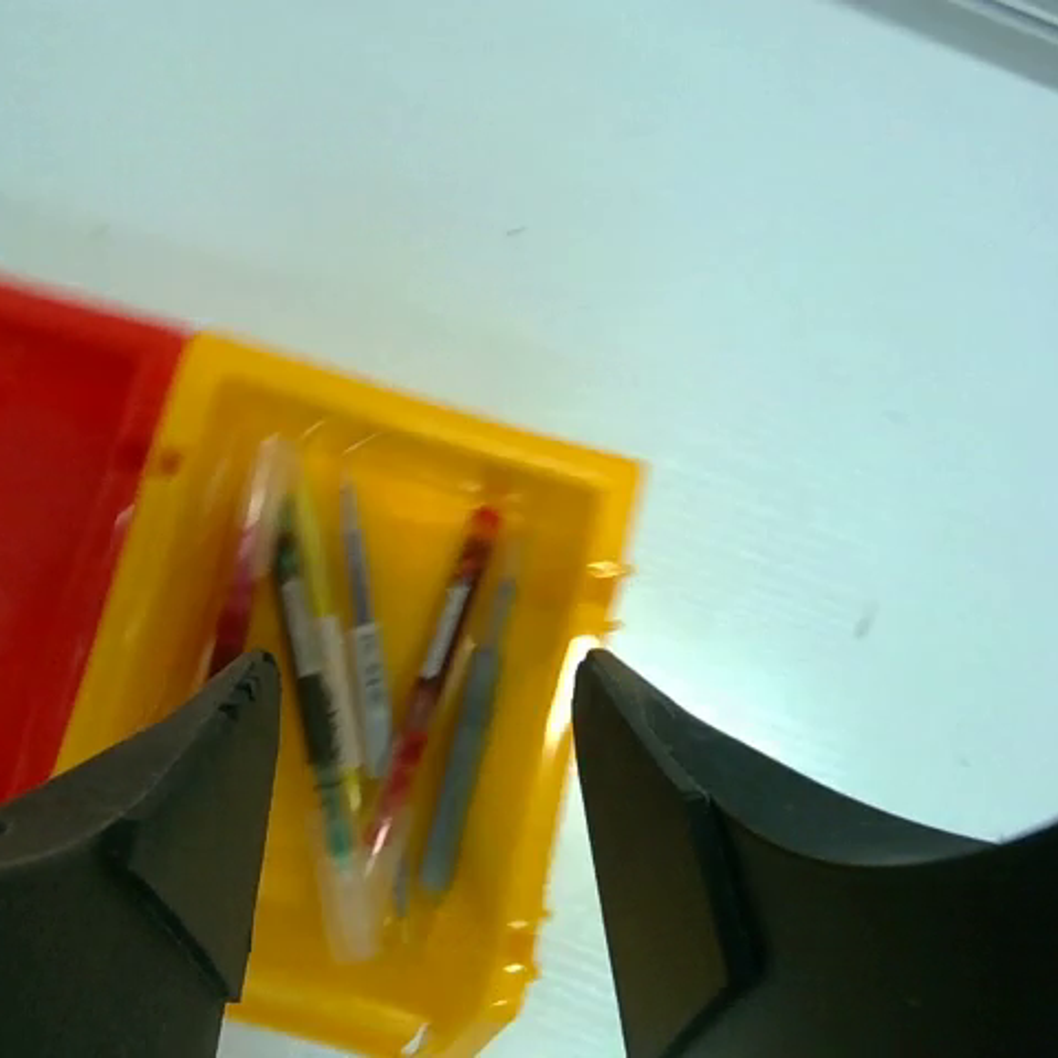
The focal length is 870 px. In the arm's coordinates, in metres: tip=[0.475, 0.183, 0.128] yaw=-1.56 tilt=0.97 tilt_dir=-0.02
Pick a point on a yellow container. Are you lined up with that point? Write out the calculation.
Yellow container: pixel (450, 979)
Where the gripper would land if lowered straight down: (414, 660)
Gap right in the picture ≈ 0.009 m
Gap up in the picture ≈ -0.085 m
Picture right, in the arm's axes = (cos(yaw), sin(yaw)) = (cos(-1.56), sin(-1.56)) = (0.011, -1.000)
Picture up, in the arm's axes = (-sin(yaw), cos(yaw)) = (1.000, 0.011)
Move = gap right × picture right + gap up × picture up = 0.009 × (0.011, -1.000) + (-0.085) × (1.000, 0.011) = (-0.085, -0.010) m
Goal = tip + move = (0.475, 0.183) + (-0.085, -0.010) = (0.390, 0.173) m
Length of the move = √((-0.085)² + (-0.010)²) = 0.086 m
Lined up (within 0.02 m)? 0.086 ≥ 0.02, so no
